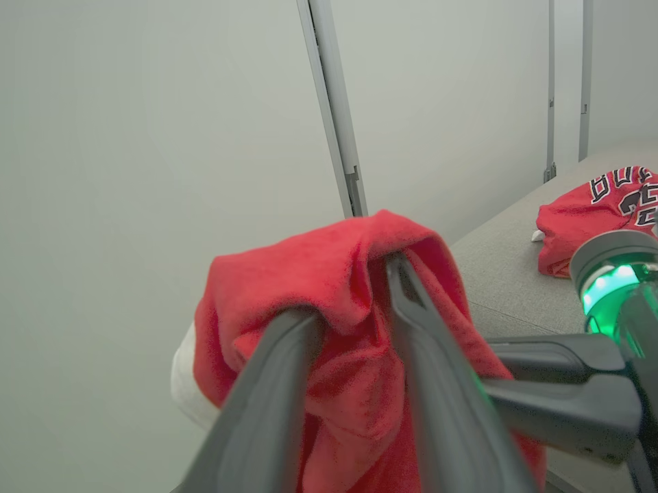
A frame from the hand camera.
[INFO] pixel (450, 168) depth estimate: 37.9 inches
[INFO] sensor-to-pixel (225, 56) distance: 21.6 inches
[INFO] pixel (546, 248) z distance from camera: 16.8 inches
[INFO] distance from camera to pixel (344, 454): 4.1 inches
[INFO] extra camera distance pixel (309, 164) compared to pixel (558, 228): 10.5 inches
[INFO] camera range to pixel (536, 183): 52.4 inches
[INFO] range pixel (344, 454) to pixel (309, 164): 24.7 inches
